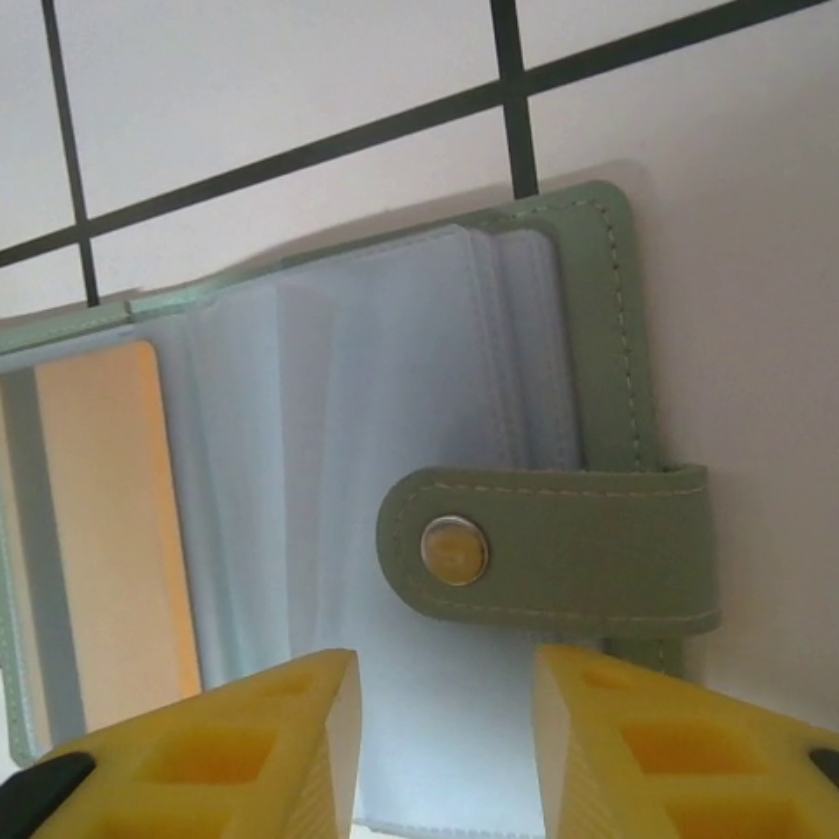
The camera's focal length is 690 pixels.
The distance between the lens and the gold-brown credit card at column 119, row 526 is 0.141 m.
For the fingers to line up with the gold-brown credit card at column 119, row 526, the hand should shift 0.066 m to the left.
